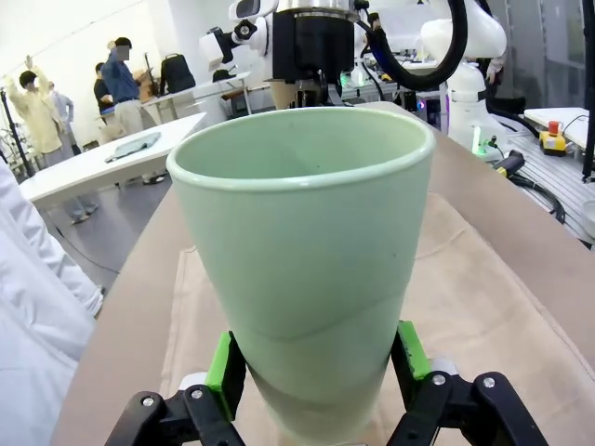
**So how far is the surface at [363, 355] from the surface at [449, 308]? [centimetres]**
Roughly 20.7cm

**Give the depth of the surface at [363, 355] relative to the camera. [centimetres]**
Roughly 10.1cm

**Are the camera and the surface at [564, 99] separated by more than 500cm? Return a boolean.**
False

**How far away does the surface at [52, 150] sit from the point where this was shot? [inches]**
Roughly 107.3in

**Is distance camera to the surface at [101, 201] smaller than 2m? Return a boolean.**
False

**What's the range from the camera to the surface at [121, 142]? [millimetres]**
Roughly 1443mm

